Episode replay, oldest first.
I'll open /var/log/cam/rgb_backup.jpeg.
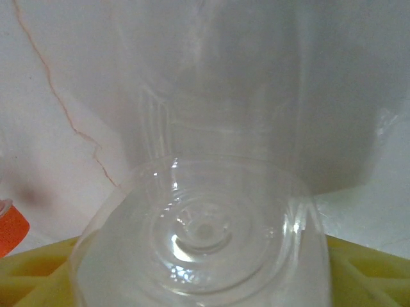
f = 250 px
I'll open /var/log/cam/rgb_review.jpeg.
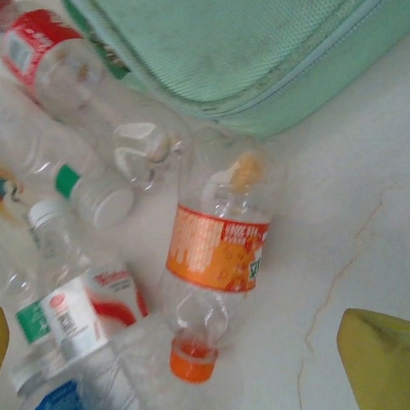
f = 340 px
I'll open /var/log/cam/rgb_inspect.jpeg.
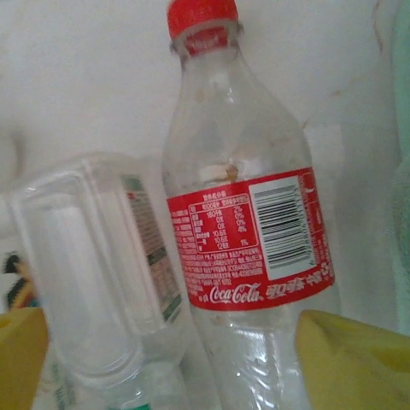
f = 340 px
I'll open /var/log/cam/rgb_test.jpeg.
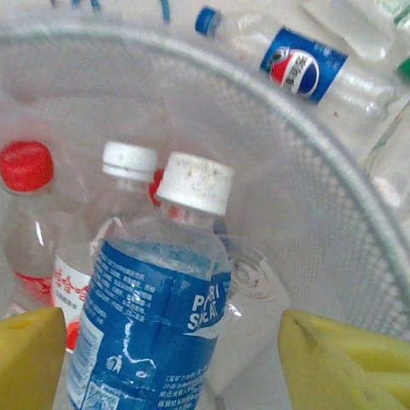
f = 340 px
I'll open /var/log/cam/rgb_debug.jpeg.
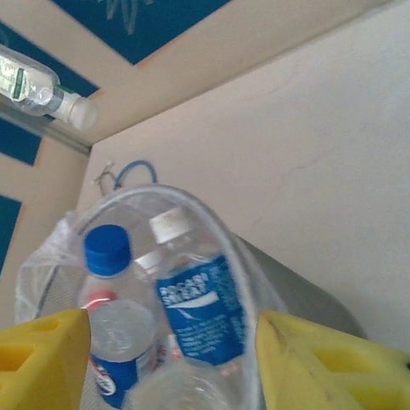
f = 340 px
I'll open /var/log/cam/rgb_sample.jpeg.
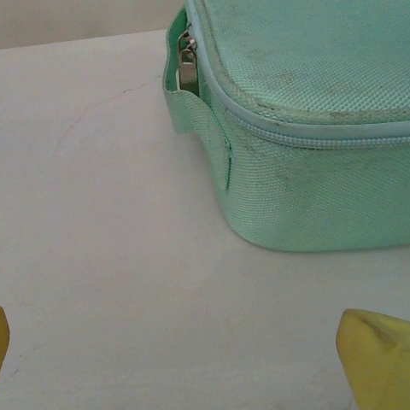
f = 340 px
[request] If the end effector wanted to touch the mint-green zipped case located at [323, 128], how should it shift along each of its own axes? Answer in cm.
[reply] right by 5.1 centimetres; up by 4.4 centimetres; forward by 4.5 centimetres
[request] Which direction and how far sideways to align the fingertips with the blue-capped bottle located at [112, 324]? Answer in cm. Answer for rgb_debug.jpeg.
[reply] left by 4.0 centimetres
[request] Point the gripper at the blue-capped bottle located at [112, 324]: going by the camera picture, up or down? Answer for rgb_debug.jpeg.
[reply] down
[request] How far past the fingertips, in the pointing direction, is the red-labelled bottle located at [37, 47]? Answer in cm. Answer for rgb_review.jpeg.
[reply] 19.4 centimetres
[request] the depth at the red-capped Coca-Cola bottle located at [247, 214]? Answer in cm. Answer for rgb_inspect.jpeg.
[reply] 11.6 centimetres
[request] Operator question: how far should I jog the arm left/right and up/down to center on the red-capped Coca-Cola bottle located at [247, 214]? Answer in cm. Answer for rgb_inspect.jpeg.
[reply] right by 2.5 centimetres; up by 1.7 centimetres
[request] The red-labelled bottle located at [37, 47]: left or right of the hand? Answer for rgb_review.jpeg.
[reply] left
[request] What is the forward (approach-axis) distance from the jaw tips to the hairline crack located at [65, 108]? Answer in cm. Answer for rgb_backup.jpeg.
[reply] 3.2 centimetres
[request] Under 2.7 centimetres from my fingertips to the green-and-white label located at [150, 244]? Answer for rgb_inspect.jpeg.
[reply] nope
